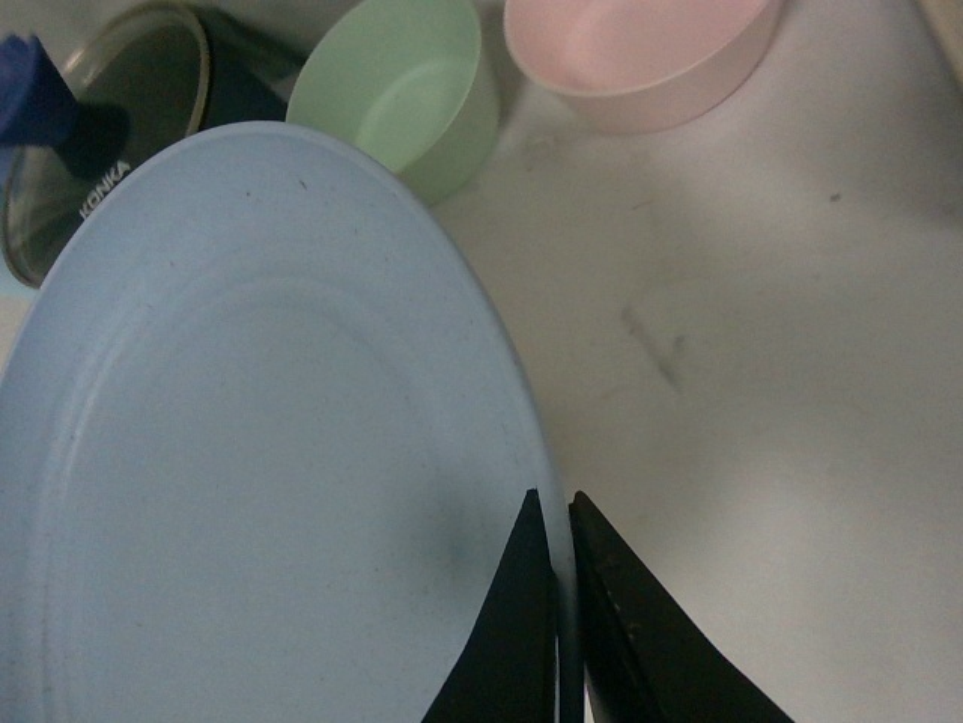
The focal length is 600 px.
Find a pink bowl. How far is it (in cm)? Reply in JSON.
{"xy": [640, 51], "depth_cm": 28.5}
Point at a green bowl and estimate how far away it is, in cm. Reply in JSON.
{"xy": [399, 91], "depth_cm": 34.6}
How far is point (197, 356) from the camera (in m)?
0.17
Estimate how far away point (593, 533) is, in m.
0.09
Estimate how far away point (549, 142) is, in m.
0.30
